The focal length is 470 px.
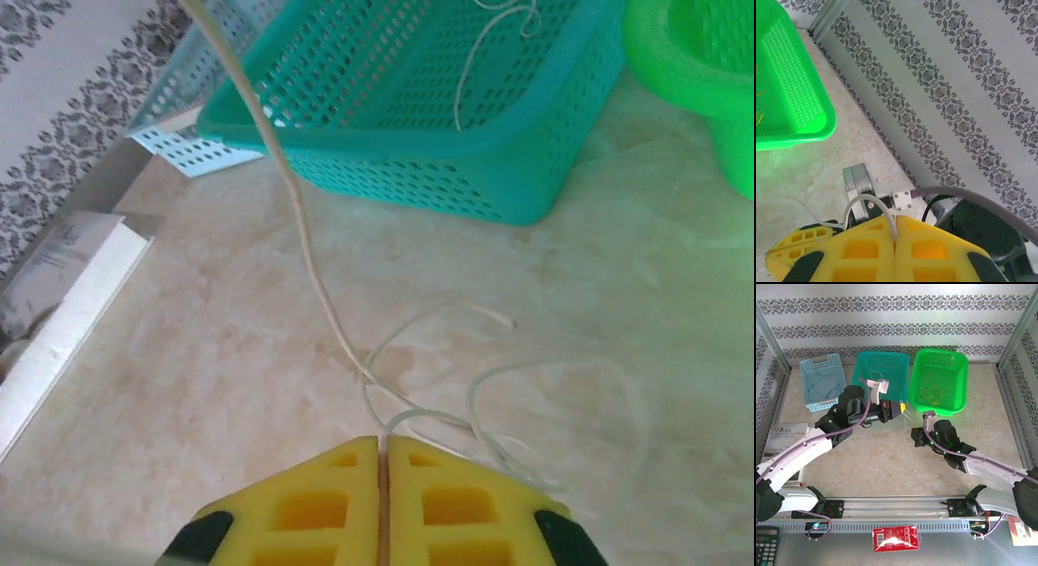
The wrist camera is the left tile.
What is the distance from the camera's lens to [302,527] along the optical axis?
0.071 m

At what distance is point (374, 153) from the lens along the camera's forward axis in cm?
20.1

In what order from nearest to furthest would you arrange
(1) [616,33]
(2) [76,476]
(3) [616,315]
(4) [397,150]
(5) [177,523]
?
1. (4) [397,150]
2. (3) [616,315]
3. (1) [616,33]
4. (5) [177,523]
5. (2) [76,476]

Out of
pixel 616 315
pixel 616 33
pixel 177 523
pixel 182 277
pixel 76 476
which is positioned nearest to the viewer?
pixel 616 315

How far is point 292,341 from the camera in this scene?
1.044 feet

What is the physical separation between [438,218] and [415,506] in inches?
10.10

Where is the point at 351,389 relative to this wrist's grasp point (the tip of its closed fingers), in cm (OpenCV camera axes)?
(-1.6, 2.5, 18.0)

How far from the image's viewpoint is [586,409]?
204 mm

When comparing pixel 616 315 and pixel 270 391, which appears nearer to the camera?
pixel 616 315

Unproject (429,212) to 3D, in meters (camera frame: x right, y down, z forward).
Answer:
(0.035, -0.052, 0.316)

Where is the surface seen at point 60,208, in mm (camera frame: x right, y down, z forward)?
(-431, -107, 625)

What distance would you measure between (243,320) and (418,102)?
8.87 inches

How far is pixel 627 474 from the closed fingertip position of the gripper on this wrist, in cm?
14.1

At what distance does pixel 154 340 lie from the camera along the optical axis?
0.405 meters

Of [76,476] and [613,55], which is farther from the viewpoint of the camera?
[76,476]

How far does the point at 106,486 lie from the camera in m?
0.337

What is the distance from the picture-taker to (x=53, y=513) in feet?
1.152

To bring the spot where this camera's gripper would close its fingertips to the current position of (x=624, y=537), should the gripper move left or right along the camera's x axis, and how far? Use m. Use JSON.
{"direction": "right", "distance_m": 0.093}

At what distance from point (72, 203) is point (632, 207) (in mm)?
685

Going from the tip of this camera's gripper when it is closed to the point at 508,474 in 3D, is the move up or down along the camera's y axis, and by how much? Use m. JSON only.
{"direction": "down", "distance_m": 0.048}

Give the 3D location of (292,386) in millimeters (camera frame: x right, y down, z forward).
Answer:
(-54, 63, 297)

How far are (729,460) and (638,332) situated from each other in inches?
2.35

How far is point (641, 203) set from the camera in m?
0.241

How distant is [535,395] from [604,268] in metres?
0.074

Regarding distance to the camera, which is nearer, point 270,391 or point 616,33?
point 616,33

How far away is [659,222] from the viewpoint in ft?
0.758

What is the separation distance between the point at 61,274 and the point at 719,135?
556 mm
